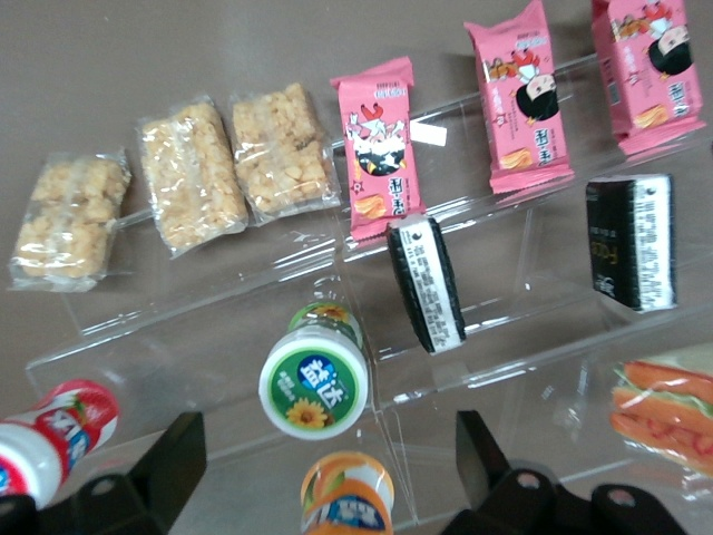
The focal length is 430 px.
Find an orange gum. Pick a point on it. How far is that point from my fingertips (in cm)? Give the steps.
Where the fingertips would meet: at (334, 415), depth ≈ 15.5 cm
Orange gum: at (347, 497), depth ≈ 20.1 cm
Forward = object depth - fingertip depth = 20.1 - 15.5 = 4.6 cm
Right of the fingertips ≈ 0.3 cm
Down from the fingertips ≈ 5.5 cm
Distance = √(forward² + right² + down²) = √(4.6² + 0.3² + 5.5²) = 7.2 cm
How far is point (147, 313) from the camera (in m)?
0.379
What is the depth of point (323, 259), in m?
0.371
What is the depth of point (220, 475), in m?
0.401
